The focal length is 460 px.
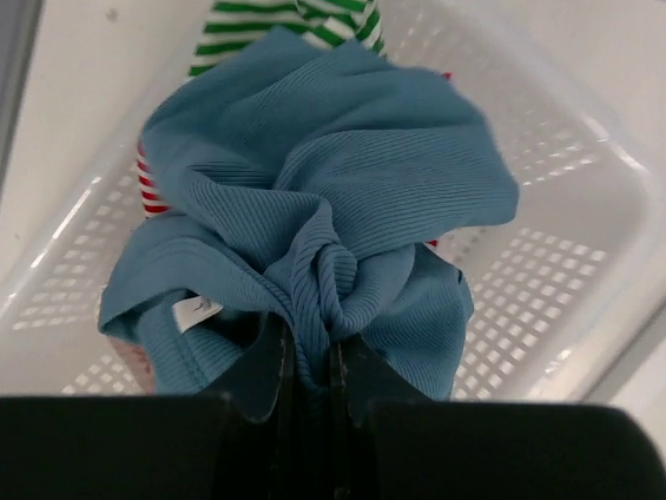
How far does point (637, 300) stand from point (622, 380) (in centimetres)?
6.1

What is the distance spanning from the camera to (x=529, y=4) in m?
0.320

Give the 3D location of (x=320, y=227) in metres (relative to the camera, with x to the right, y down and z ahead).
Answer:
(-0.004, -0.006, 0.124)

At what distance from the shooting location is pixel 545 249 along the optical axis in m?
0.293

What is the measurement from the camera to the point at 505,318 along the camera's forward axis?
0.942 ft

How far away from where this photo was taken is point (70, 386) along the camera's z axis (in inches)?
10.98

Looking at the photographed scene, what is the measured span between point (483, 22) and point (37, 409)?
0.813ft

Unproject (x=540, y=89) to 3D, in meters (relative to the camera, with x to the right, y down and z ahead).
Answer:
(0.107, -0.083, 0.237)

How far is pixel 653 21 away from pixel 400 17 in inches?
8.02

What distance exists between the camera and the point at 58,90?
12.47 inches

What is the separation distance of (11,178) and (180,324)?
26.8 cm

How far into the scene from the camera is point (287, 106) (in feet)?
0.534

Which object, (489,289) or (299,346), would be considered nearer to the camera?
(299,346)

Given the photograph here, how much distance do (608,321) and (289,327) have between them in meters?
0.323

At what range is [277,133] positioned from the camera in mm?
162

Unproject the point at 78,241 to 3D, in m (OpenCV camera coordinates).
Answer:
(-0.141, -0.005, 0.250)

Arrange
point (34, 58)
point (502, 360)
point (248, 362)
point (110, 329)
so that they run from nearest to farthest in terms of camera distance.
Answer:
point (248, 362)
point (110, 329)
point (502, 360)
point (34, 58)

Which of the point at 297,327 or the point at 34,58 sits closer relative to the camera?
the point at 297,327

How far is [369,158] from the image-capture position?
14.6cm

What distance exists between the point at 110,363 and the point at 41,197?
0.433ft

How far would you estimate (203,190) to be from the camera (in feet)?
0.431

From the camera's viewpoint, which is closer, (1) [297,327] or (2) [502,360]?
(1) [297,327]

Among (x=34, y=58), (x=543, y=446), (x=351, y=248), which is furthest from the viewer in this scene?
(x=34, y=58)
